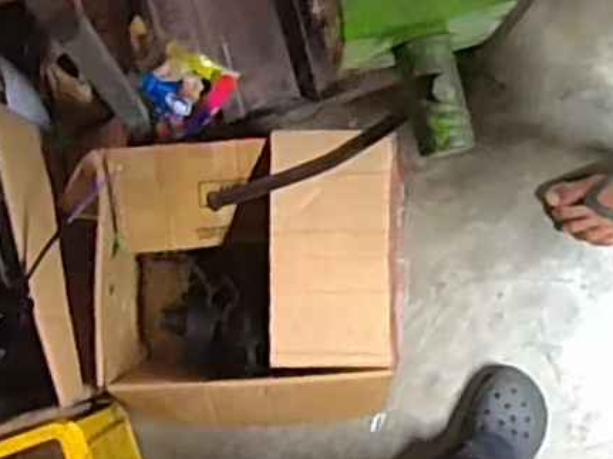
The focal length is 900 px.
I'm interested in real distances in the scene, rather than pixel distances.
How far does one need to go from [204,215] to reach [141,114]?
16.1cm

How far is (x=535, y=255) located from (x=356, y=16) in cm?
94.6

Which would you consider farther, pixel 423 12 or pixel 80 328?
pixel 80 328

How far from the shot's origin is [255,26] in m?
1.201

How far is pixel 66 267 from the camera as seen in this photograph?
1.105 m

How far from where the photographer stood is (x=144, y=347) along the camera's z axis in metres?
1.333

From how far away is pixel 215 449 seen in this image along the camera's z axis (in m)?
1.327

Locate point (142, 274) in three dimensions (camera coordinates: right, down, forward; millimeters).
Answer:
(-244, 68, 1323)

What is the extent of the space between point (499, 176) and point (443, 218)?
5.09 inches

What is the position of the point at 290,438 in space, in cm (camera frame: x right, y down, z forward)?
(-2.3, 31.1, 132.6)

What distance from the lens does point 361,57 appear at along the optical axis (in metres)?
0.510

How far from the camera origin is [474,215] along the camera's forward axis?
4.460ft

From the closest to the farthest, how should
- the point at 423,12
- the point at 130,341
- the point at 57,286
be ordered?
the point at 423,12, the point at 57,286, the point at 130,341

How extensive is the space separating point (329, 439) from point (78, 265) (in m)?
0.470

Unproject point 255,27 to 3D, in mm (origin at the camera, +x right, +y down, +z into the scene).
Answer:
(-69, -270, 1202)

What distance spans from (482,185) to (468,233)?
0.107 m

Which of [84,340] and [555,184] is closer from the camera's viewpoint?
[84,340]

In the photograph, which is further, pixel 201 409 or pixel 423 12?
pixel 201 409

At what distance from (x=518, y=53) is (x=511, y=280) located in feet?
1.217

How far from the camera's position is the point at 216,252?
120.6 centimetres

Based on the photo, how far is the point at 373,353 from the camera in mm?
1064

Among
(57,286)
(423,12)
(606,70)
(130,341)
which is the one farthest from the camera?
(606,70)

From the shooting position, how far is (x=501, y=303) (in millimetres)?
1340
